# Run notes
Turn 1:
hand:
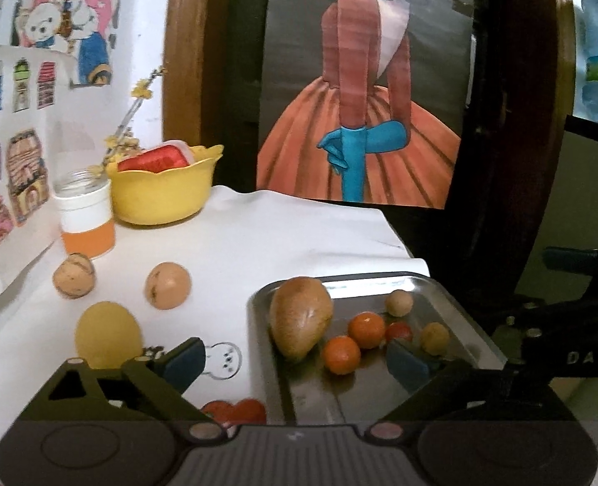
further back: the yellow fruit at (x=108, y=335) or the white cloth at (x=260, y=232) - The white cloth.
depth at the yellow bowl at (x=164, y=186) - 15.2 inches.
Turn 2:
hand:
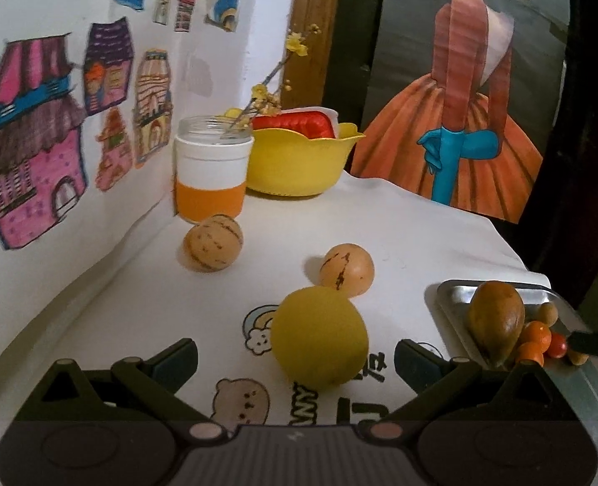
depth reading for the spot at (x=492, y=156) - 28.9 inches.
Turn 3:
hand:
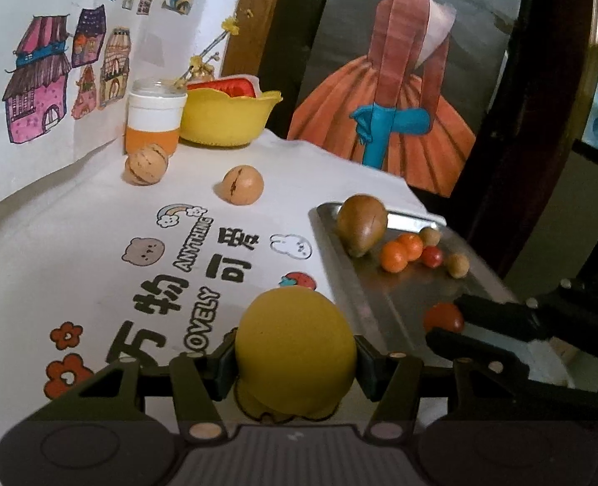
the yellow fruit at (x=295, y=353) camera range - 4.5 inches.
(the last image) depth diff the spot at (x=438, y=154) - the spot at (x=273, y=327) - 30.9 inches.
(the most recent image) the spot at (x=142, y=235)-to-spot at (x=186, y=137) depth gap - 8.6 inches.
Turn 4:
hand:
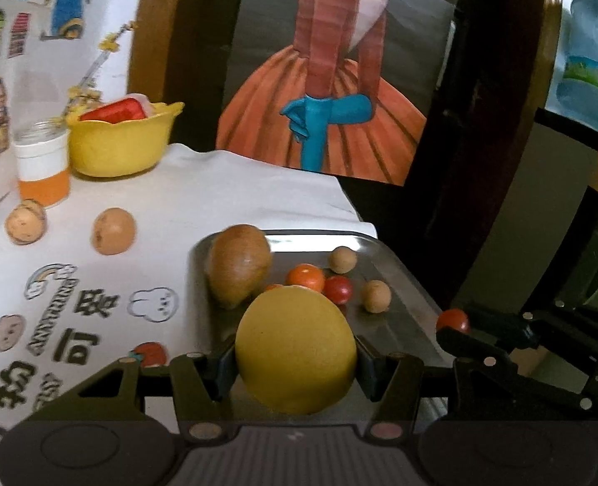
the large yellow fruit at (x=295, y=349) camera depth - 4.4 inches.
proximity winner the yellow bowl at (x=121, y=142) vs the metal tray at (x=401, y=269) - The metal tray.
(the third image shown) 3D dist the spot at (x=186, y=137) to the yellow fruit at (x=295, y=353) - 17.5 inches.
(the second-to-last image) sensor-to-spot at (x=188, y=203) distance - 12.1 inches.
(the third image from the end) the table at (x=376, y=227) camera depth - 15.4 inches.
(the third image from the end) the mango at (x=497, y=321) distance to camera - 7.6 inches.
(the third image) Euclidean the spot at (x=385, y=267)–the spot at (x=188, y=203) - 8.3 inches.
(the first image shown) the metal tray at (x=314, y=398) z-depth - 7.9 inches.
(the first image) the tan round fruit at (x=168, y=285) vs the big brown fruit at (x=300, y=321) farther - The tan round fruit.
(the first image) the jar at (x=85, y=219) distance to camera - 12.4 inches.
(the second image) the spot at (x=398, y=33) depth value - 23.8 inches.
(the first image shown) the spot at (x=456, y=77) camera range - 28.8 inches.
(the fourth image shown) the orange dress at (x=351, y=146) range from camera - 34.0 inches.
